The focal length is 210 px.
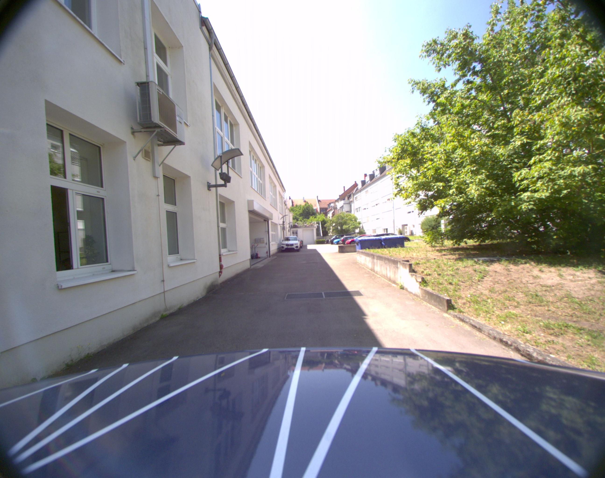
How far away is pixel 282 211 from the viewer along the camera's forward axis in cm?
3028

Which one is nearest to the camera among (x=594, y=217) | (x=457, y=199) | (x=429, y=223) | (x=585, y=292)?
(x=585, y=292)

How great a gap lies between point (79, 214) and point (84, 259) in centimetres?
80

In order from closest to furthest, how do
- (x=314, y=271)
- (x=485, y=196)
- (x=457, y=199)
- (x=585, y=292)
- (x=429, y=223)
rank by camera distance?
1. (x=585, y=292)
2. (x=485, y=196)
3. (x=457, y=199)
4. (x=314, y=271)
5. (x=429, y=223)

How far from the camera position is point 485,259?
614 centimetres

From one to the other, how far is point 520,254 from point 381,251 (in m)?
4.42

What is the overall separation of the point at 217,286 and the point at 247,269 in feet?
13.7

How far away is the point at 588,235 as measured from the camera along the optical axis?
5.68 meters

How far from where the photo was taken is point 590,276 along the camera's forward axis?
4.02 m

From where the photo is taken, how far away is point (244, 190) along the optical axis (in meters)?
11.3

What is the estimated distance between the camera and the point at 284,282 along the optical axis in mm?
8350

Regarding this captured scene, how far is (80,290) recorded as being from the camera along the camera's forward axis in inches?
127

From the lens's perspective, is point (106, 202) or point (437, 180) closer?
point (106, 202)

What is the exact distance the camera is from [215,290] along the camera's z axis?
23.0 ft

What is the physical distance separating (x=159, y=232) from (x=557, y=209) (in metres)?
8.48

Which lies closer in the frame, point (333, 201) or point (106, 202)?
point (106, 202)

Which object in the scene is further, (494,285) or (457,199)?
(457,199)

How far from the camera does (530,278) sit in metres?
4.28

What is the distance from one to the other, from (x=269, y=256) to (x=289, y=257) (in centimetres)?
165

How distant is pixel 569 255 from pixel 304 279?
7.40 metres

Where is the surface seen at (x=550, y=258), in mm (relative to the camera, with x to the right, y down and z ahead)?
(6628, 461, 5699)

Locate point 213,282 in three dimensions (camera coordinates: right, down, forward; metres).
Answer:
(-2.93, 1.34, 6.87)

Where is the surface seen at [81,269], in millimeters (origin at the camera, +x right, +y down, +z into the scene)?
(-3715, 473, 3549)
